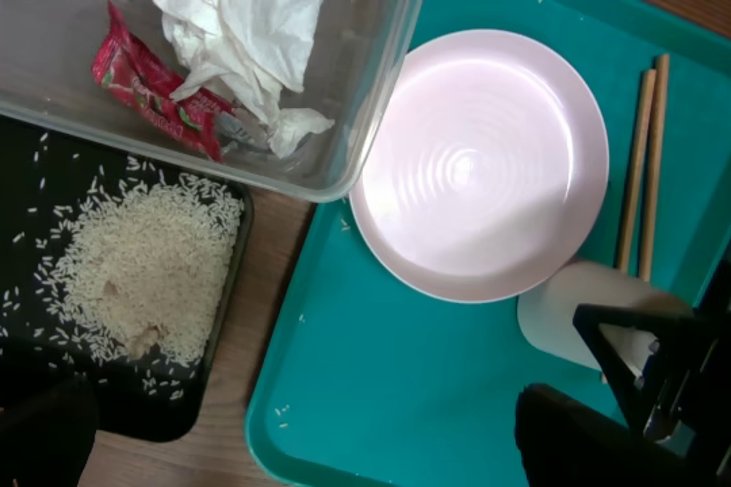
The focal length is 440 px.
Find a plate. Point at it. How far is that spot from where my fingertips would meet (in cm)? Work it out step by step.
Where the fingertips would meet: pixel (306, 400), depth ≈ 9.5 cm
Plate: pixel (477, 195), depth ≈ 32.3 cm
Forward = object depth − fingertip depth = 32.3 − 9.5 = 22.8 cm
Right of the fingertips ≈ 12.3 cm
Down from the fingertips ≈ -7.0 cm
Distance = √(forward² + right² + down²) = √(22.8² + 12.3² + (-7.0)²) = 26.8 cm
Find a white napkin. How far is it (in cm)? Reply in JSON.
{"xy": [242, 39], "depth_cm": 25.4}
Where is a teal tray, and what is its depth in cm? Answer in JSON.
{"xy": [398, 369], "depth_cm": 33.9}
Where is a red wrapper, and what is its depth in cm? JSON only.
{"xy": [131, 73], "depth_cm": 25.2}
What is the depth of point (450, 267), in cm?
32.9
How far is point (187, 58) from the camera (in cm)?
25.1
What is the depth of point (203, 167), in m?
0.248
